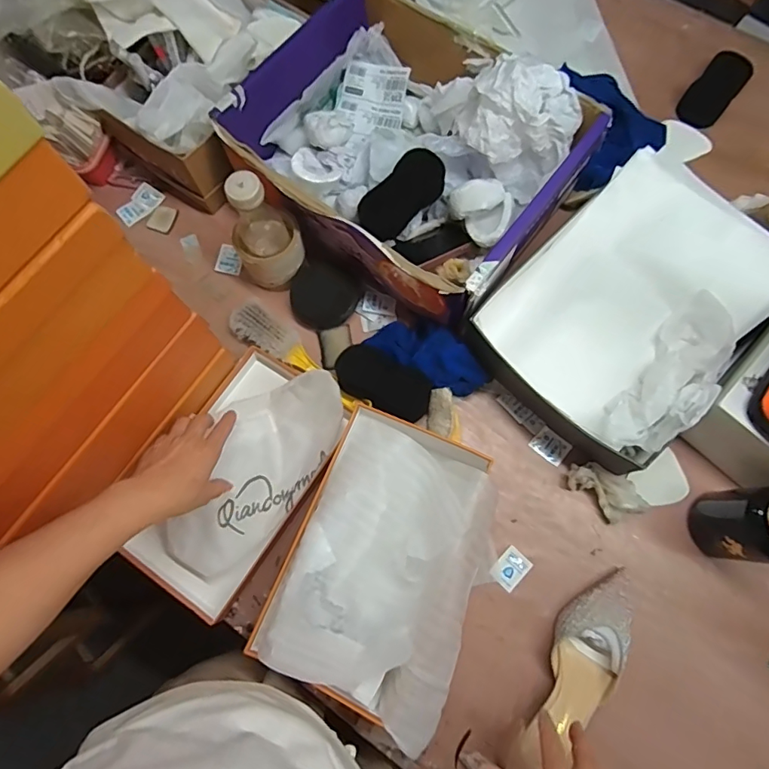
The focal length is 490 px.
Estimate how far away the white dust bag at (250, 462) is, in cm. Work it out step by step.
Edge pixels: (321, 370), (188, 570)
True size ≈ 29.4 cm
Apparent size = √((321 - 188)² + (570 - 370)²) = 240 px
Distance = focal length × true size / apparent size = 490 × 29.4 / 240 = 60.0 cm
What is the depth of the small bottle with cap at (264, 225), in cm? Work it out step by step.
Edge pixels: (237, 171), (286, 287)
True size ≈ 15.9 cm
Apparent size = √((286 - 237)² + (287 - 171)²) = 126 px
Distance = focal length × true size / apparent size = 490 × 15.9 / 126 = 61.8 cm
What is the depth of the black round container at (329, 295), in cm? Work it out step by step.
Edge pixels: (291, 279), (351, 316)
True size ≈ 9.8 cm
Apparent size = √((351 - 291)² + (316 - 279)²) = 70 px
Distance = focal length × true size / apparent size = 490 × 9.8 / 70 = 68.6 cm
